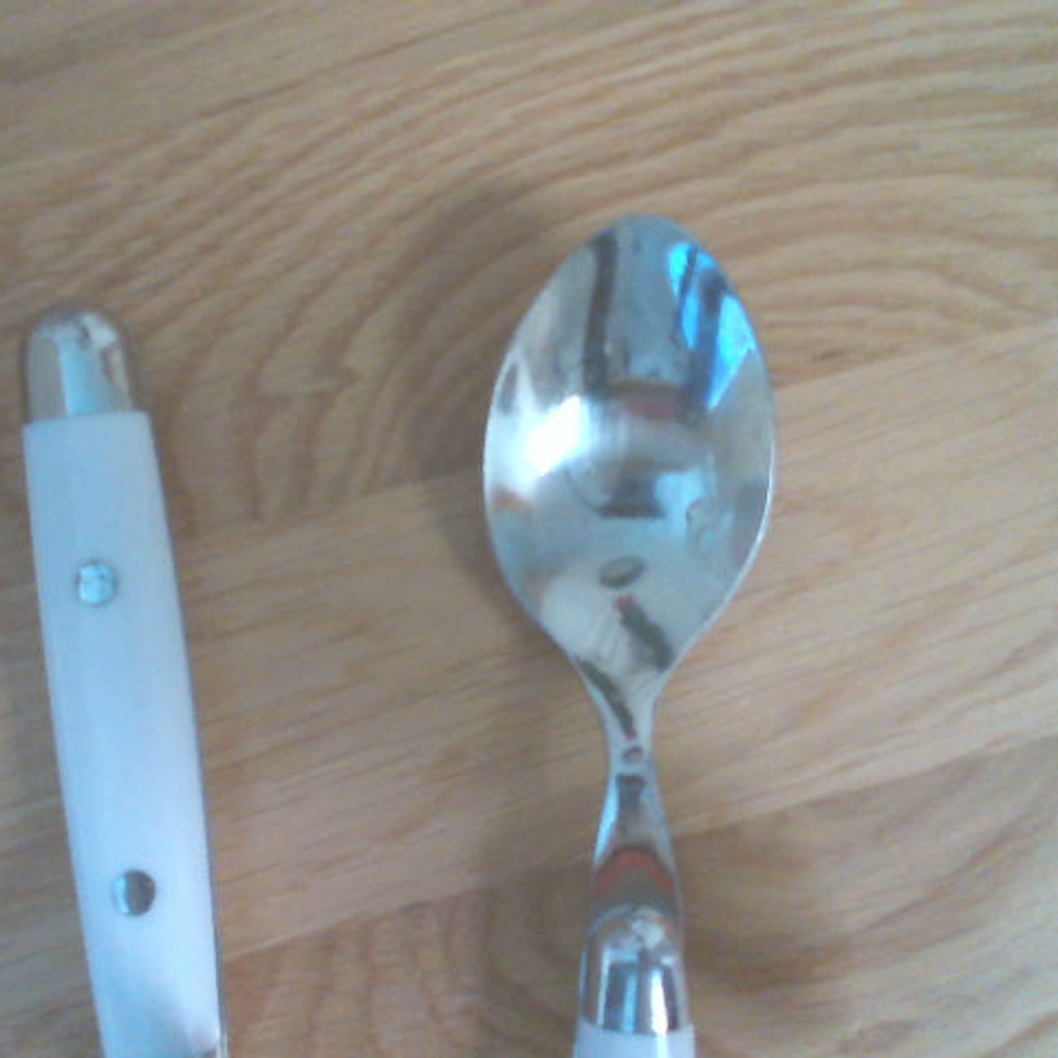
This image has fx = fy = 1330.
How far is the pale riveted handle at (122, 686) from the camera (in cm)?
14.9
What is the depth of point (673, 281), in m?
0.152
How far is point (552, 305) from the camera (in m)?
0.154
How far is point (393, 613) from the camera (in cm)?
16.7
